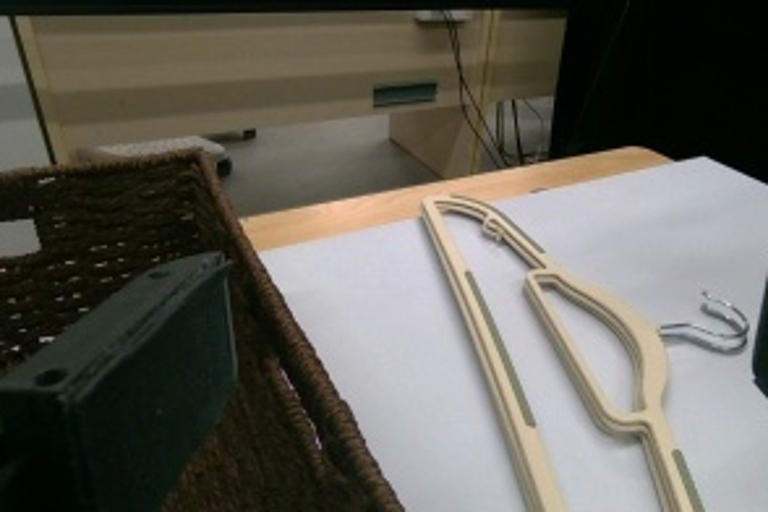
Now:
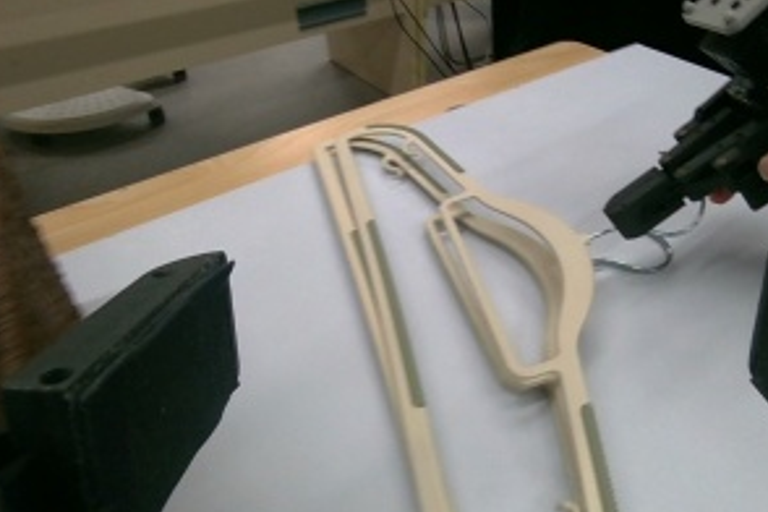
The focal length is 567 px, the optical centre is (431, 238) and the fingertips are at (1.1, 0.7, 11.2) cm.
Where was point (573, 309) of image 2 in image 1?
[654, 373]
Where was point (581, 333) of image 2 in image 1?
[664, 393]
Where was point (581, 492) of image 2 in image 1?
out of view
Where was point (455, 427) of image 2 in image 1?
[563, 452]
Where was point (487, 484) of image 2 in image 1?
[593, 504]
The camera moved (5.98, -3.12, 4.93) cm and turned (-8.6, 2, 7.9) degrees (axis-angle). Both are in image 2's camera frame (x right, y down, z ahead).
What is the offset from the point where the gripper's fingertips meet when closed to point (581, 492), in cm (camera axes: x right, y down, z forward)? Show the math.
In image 1: out of view, so can't triangulate
Estimated depth ≈ 24.8 cm
Right of the camera = (x − centre x) × depth ÷ focal length = (581 − 431) × 24.8 ÷ 567 = 6.6 cm
Down from the camera = (y − centre y) × depth ÷ focal length = (492 − 238) × 24.8 ÷ 567 = 11.1 cm
Offset = (right, down, depth) − fingertips = (6.6, 11.1, 24.8) − (1.1, 0.7, 11.2) = (5.5, 10.4, 13.6) cm
Is that point where the fingertips would close? no
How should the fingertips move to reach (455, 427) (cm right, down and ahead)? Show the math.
In image 1: (563, 452)
Lens distortion: small
With the camera's turn undone = (563, 452) rotated by (8.6, -2, -7.9) degrees = (558, 341)
Parallax in x = 558 − 455 = 103 px
Pixels from centre = 558 − 431 = 127 px
Depth = (focal length × move right − pixels from centre × move ahead) ÷ parallax = (567 × 5.98 − 127 × 4.93) ÷ 103 = (3390.66 − 626.11) ÷ 103 = 2764.55 ÷ 103 = 26.8 cm
Right of the camera = (x − centre x) × depth ÷ focal length = (455 − 431) × 26.8 ÷ 567 = 1.1 cm
Down from the camera = (y − centre y) × depth ÷ focal length = (427 − 238) × 26.8 ÷ 567 = 8.9 cm
Offset = (right, down, depth) − fingertips = (1.1, 8.9, 26.8) − (1.1, 0.7, 11.2) = (0.0, 8.2, 15.6) cm
Is that point where the fingertips would close? no
